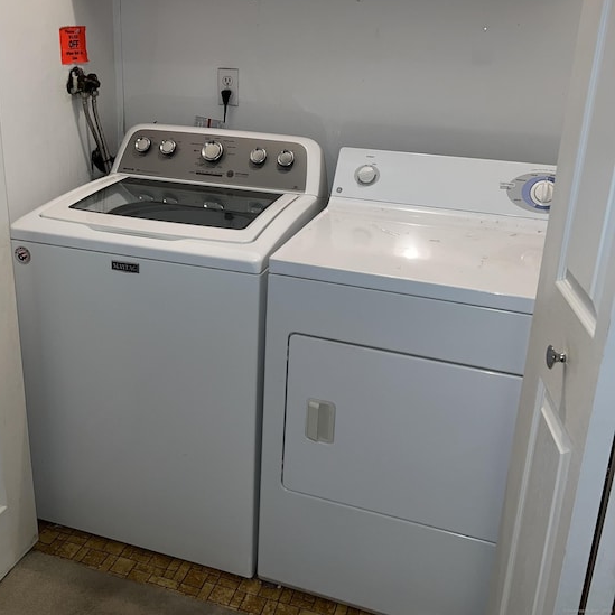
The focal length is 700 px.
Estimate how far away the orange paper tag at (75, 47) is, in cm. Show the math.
Edges: (73, 25), (73, 64)
True size ≈ 11.9 cm
Apparent size = 64 - 25 = 39 px
Depth = focal length * true size / apparent size = 700 * 11.9 / 39 = 213.6 cm
